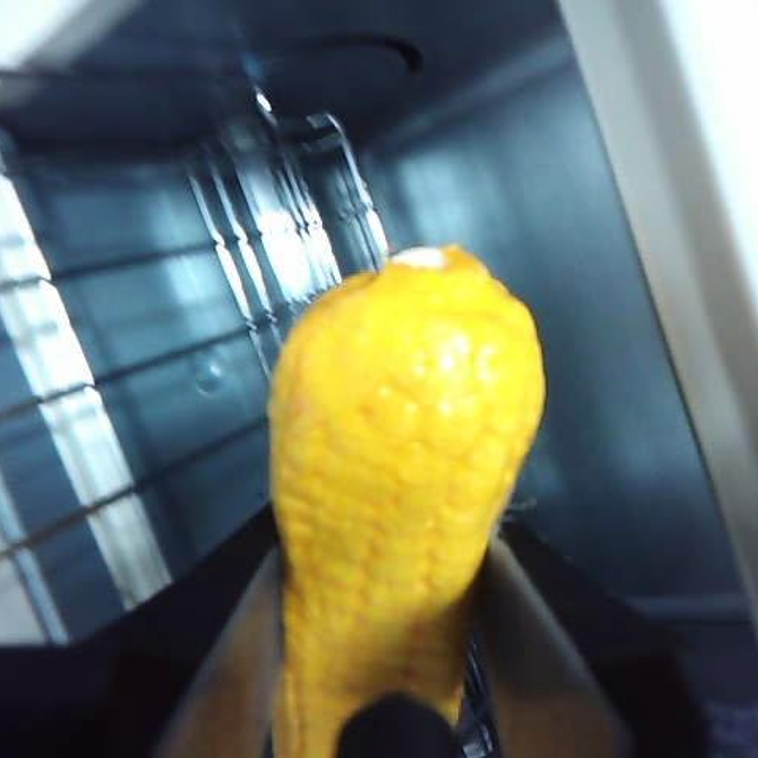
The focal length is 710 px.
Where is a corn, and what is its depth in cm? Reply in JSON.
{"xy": [409, 382], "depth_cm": 8.8}
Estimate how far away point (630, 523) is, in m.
0.306
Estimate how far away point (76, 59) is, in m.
0.158
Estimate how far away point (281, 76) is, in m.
0.213
